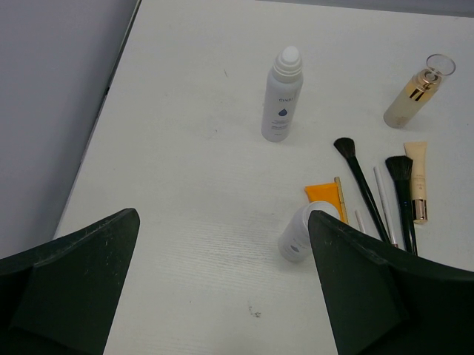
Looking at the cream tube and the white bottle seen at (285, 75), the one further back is the cream tube.
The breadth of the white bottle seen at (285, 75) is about 3.8 cm.
